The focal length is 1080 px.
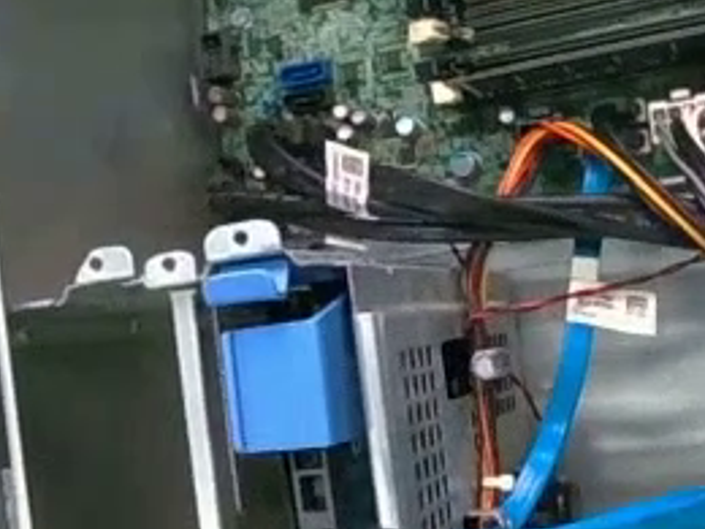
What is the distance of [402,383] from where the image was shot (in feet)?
0.806

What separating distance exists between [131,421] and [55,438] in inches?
1.48

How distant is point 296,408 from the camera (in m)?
0.222

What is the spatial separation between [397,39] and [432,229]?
95 mm

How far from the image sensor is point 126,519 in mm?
302

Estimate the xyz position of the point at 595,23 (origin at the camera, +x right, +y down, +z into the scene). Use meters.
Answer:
(0.075, -0.074, 0.334)

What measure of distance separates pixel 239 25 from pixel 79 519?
0.185 meters

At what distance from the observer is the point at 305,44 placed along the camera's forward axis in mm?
377

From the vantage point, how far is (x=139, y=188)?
330 millimetres

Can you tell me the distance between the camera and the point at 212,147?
0.383 metres

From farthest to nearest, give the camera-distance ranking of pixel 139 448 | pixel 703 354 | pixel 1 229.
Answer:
pixel 703 354 → pixel 139 448 → pixel 1 229

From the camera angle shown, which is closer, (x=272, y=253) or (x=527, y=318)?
(x=272, y=253)

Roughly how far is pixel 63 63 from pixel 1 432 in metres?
0.111

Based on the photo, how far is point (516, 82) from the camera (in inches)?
13.06

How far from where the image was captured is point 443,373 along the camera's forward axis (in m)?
0.275

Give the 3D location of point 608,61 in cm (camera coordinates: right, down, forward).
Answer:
(7.6, -6.0, 31.8)

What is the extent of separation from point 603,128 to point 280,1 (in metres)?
0.136

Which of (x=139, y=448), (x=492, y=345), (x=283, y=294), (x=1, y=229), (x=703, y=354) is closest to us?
(x=283, y=294)

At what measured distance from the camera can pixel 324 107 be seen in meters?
0.370

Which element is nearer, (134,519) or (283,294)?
(283,294)

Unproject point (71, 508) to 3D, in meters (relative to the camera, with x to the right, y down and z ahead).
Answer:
(-0.073, 0.064, 0.280)

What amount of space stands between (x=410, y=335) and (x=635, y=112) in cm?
11.9

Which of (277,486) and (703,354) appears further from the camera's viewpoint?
(703,354)
